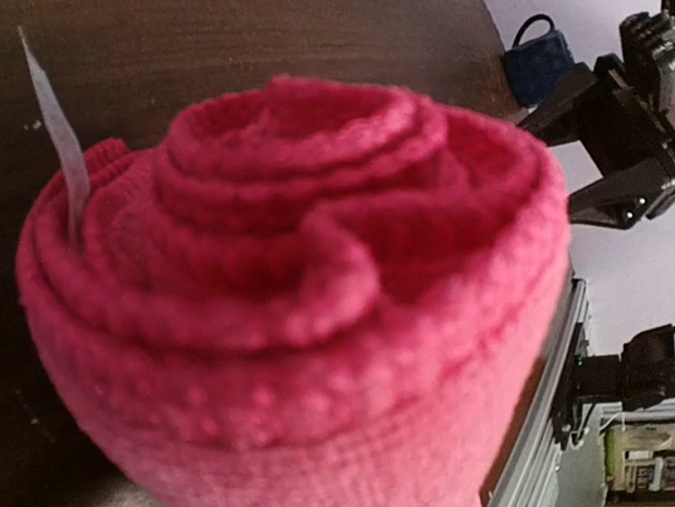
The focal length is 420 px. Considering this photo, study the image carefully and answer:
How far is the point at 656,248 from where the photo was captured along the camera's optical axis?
0.54 m

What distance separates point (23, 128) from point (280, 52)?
0.399 ft

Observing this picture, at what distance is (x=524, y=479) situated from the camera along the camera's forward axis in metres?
0.33

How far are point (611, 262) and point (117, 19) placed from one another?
2.334ft

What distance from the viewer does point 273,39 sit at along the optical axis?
17.9cm

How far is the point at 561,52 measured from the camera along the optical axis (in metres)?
0.42

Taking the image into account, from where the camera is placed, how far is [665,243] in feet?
1.72

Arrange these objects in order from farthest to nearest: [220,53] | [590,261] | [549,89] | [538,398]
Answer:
1. [590,261]
2. [549,89]
3. [538,398]
4. [220,53]

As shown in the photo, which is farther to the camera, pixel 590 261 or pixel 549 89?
pixel 590 261

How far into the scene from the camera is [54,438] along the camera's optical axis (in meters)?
0.09

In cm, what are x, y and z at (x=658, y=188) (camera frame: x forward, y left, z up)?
(18.6, -17.7, 3.6)

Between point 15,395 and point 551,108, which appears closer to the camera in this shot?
point 15,395

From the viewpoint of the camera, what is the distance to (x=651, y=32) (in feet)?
0.44

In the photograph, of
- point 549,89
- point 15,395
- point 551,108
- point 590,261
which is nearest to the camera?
point 15,395

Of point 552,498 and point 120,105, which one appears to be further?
point 552,498

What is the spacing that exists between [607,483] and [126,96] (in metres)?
1.10

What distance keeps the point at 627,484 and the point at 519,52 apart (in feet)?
3.21

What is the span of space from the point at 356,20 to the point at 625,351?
1.535ft

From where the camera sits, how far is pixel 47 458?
0.09 metres

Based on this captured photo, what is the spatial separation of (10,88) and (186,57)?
0.224 ft

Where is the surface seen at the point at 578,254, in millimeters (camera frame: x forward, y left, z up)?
(622, -399, -2)

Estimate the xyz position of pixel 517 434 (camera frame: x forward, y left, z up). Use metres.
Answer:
(0.328, -0.159, -0.160)

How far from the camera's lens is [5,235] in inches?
3.56
